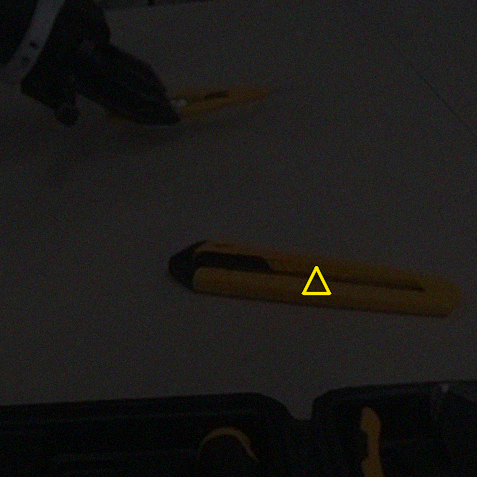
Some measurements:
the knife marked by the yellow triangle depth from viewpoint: 374 mm.
